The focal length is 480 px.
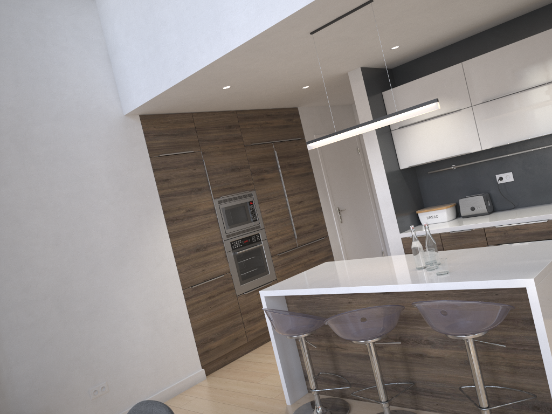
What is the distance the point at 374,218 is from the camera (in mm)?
6781

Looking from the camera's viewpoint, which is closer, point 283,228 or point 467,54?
point 467,54

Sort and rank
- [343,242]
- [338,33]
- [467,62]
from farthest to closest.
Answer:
[343,242] → [467,62] → [338,33]

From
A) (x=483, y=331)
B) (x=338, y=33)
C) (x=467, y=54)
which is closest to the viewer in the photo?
(x=483, y=331)

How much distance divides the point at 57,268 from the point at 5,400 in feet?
3.12

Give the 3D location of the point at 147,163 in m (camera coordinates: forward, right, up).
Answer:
(4.34, -1.16, 0.40)

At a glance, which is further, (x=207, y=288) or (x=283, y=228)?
(x=283, y=228)

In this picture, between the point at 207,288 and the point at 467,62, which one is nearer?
the point at 467,62

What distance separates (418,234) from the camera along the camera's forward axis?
4.49 meters

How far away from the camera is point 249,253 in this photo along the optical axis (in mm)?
11552

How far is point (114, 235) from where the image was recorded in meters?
4.01

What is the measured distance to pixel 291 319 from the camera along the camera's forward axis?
2979 mm

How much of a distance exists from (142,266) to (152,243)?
221mm

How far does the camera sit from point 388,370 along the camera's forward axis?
304cm

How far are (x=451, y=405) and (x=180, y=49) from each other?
2996 millimetres

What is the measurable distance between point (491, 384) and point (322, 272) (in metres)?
1.37

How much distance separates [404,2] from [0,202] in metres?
3.10

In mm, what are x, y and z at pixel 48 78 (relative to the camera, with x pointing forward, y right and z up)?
(3821, -1821, 1023)

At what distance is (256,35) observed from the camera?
3016 millimetres

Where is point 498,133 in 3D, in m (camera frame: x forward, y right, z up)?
(4.11, 1.92, 0.63)

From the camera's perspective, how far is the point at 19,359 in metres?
3.37

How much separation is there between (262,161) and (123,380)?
2674 mm

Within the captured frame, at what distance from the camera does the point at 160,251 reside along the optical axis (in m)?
4.29
